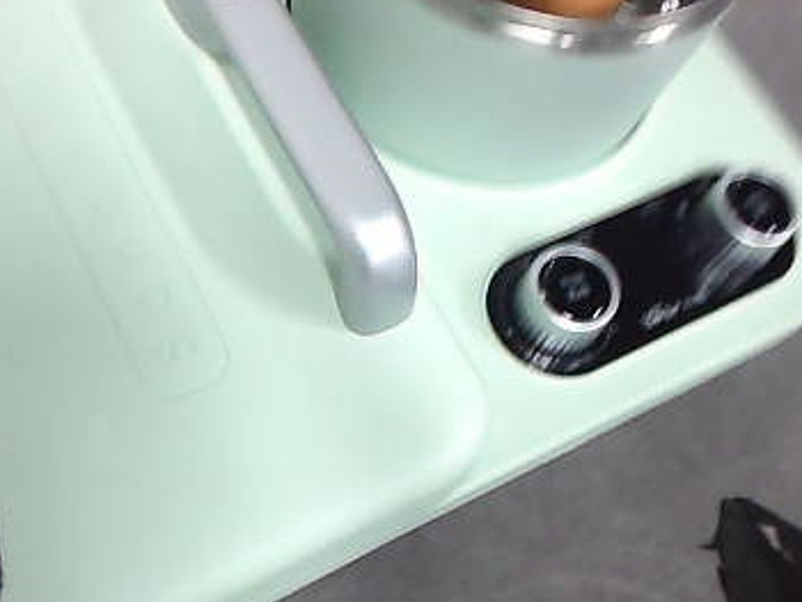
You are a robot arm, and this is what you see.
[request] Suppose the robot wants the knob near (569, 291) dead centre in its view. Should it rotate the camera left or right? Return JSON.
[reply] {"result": "right"}
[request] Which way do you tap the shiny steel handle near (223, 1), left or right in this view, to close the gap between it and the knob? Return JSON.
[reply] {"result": "right"}
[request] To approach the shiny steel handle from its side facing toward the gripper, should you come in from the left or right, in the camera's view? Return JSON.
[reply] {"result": "right"}
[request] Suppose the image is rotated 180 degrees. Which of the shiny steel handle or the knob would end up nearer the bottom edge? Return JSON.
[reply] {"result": "the shiny steel handle"}
